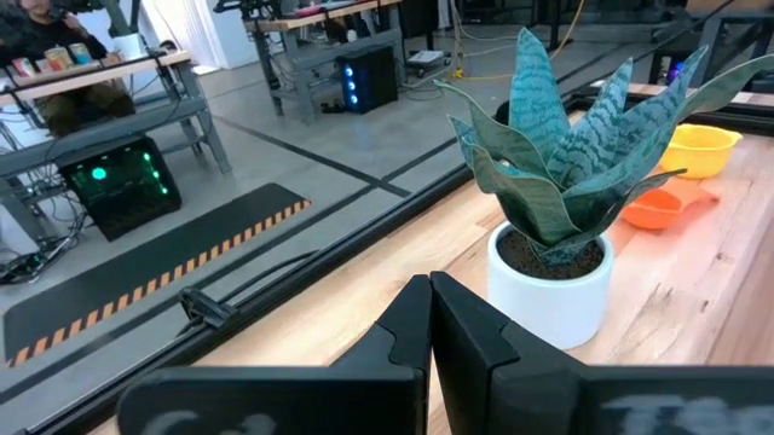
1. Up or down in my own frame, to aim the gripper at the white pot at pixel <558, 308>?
Move down.
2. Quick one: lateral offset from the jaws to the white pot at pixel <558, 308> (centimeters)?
12 cm right, more or less.
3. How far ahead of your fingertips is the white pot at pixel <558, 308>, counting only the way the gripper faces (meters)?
Still 0.16 m.
